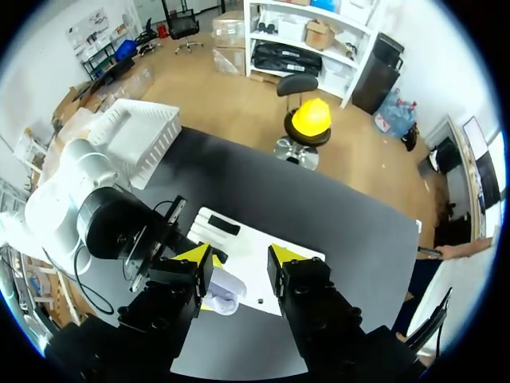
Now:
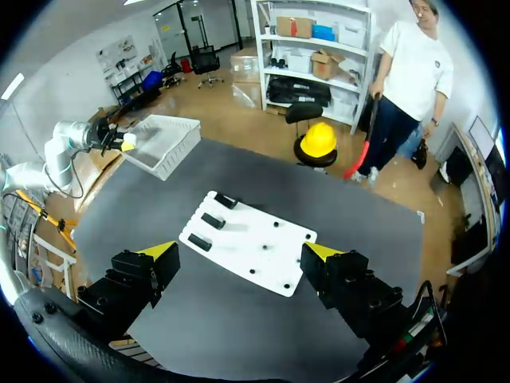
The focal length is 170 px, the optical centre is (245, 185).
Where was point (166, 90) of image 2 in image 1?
[140, 59]
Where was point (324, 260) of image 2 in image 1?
on the gripper
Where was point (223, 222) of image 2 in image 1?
[224, 251]
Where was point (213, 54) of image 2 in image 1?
[192, 18]
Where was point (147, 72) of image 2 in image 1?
[120, 42]
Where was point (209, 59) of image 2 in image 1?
[187, 23]
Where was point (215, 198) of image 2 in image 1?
[210, 221]
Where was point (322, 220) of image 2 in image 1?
[329, 238]
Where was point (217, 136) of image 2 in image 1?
[197, 107]
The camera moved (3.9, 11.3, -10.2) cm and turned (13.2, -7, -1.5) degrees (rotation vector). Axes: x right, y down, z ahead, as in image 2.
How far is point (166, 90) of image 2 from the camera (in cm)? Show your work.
Match in image 1: (140, 59)
Lens distortion: too large to triangulate
Estimated depth ≈ 311.1 cm
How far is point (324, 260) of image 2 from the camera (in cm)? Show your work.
Match in image 1: it moves with the camera, so can't triangulate
Estimated depth ≈ 8.0 cm
